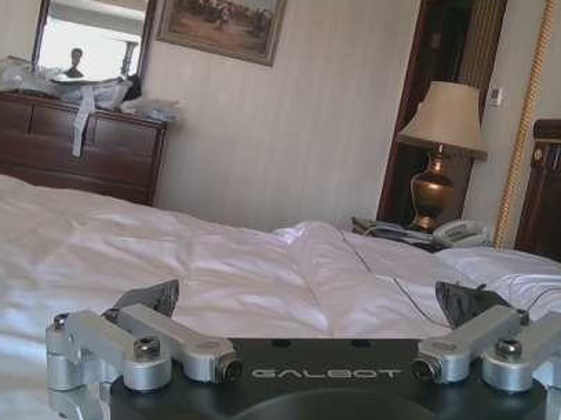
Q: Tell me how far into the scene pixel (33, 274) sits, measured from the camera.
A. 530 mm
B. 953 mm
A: B
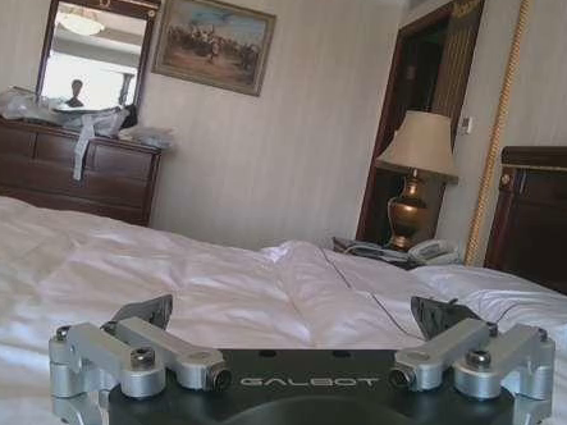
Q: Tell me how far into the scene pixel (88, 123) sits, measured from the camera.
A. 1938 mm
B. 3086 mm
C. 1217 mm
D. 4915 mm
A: B
